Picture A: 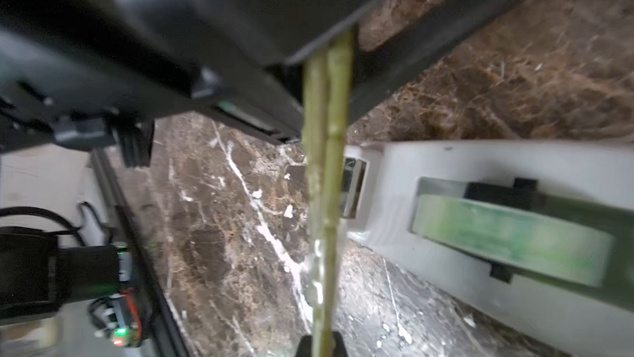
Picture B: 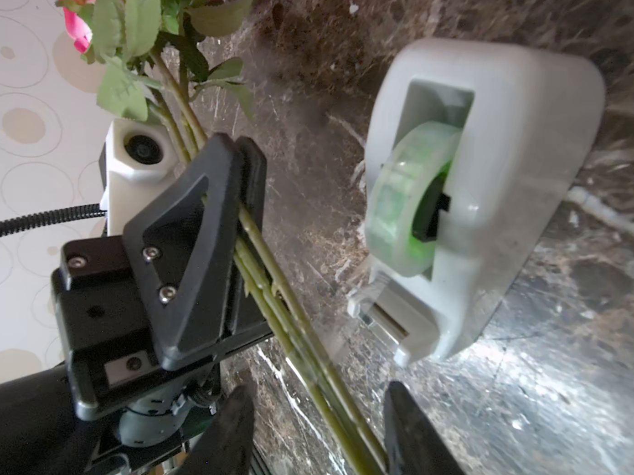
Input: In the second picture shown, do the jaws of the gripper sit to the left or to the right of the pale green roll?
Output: left
